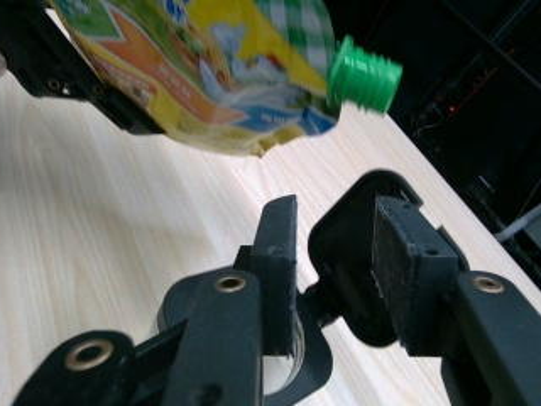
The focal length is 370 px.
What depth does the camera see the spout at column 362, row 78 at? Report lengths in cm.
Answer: 10.7
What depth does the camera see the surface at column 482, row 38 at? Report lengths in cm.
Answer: 105.5
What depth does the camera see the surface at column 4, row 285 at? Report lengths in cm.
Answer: 22.5
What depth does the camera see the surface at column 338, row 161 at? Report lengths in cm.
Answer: 47.0
